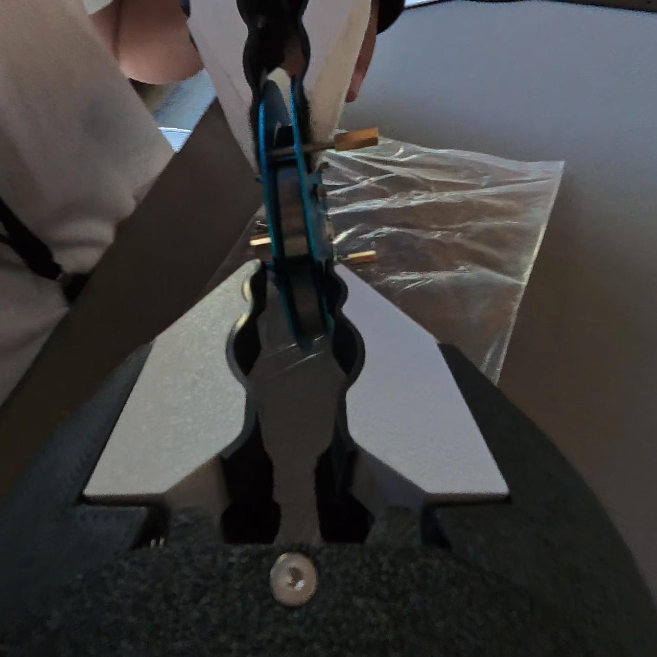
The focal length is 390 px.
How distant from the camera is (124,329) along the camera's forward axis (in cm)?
24.3

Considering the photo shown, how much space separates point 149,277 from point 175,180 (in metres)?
0.092

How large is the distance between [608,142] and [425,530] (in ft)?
0.971

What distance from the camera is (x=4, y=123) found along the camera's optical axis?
0.625ft

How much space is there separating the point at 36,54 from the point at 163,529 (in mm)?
266

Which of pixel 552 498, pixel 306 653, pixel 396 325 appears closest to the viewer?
pixel 306 653

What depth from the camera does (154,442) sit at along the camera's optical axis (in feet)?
0.231

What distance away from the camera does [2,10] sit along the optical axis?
180 mm

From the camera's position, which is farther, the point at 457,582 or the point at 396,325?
the point at 396,325

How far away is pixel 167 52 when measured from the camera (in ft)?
1.047

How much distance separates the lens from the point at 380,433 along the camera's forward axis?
75mm

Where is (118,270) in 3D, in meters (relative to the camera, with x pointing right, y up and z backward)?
(-0.149, 0.041, -0.264)

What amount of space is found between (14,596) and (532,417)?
0.647 ft

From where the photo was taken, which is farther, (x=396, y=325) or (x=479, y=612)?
(x=396, y=325)

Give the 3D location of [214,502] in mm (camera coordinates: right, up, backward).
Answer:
(-21, -31, -70)

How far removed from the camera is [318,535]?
0.597 ft

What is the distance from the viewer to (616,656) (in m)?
0.051

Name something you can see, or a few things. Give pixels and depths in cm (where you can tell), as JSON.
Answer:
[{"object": "clear plastic bag", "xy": [441, 213]}, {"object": "assembly", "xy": [291, 213], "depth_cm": 13.4}]
